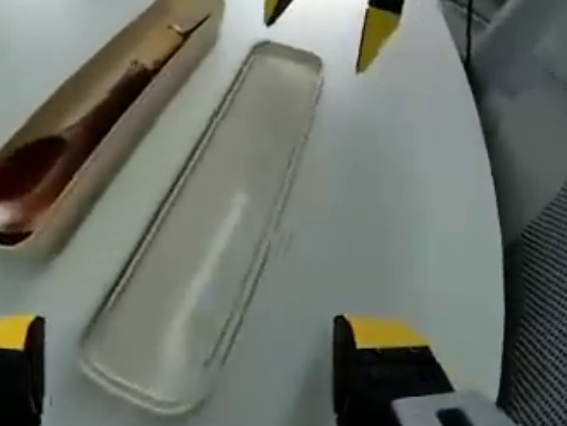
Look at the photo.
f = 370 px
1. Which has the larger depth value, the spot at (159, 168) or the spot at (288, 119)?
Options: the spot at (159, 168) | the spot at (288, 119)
the spot at (288, 119)
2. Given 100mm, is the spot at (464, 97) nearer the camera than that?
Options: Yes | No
No
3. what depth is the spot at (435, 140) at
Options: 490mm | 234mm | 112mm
234mm
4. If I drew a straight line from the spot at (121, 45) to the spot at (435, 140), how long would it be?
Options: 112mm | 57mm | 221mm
221mm
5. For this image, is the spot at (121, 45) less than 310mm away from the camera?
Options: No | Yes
Yes
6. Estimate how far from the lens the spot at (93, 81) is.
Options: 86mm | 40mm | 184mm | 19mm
184mm
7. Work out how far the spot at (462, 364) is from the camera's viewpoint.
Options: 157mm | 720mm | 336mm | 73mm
157mm
